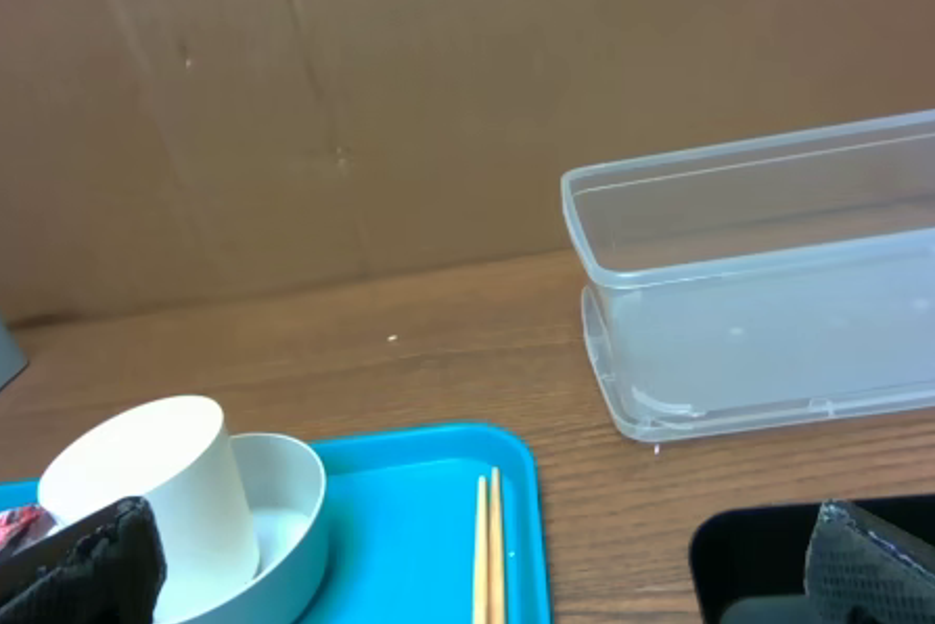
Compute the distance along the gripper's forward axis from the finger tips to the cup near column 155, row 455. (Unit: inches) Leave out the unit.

6.4

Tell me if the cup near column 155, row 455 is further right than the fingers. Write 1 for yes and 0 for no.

0

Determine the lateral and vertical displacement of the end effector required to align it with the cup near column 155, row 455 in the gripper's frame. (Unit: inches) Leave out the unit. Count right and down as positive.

(-5.6, 4.6)

